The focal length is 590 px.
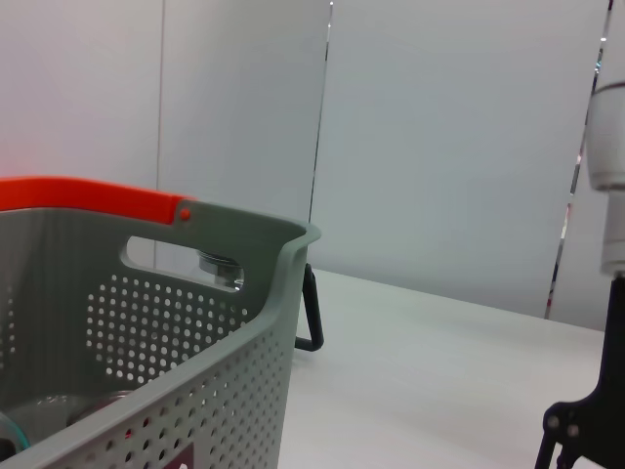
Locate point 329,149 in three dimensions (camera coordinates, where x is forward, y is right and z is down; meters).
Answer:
(0.971, 0.039, -0.146)

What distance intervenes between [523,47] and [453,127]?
14.4 cm

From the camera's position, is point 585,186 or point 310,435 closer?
point 310,435

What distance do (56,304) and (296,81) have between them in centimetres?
51.8

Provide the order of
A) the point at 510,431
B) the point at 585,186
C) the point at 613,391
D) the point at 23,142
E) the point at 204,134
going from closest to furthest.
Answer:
the point at 613,391 < the point at 23,142 < the point at 510,431 < the point at 204,134 < the point at 585,186

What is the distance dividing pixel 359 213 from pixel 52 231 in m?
0.579

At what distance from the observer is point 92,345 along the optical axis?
1.625 feet

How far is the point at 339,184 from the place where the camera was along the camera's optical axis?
97.8 cm

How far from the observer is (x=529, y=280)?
91.0 centimetres

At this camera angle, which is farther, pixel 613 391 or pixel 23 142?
pixel 23 142

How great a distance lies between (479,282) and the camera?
36.82 inches

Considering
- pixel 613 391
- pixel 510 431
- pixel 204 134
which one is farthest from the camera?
pixel 204 134

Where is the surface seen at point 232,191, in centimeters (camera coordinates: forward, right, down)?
(76.9, -9.4, -6.1)

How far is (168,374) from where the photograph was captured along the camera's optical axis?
250 mm

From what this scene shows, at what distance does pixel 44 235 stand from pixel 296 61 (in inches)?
19.89

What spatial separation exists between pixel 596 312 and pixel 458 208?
0.820 feet

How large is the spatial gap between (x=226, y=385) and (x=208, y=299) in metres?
0.155

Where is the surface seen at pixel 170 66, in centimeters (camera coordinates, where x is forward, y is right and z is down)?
(61.3, -13.9, -17.5)

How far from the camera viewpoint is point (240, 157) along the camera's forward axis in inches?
30.42

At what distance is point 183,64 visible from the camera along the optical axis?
63.1 cm

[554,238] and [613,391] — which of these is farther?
[554,238]

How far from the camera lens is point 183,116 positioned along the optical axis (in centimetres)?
64.7

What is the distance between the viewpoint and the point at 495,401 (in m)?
0.599
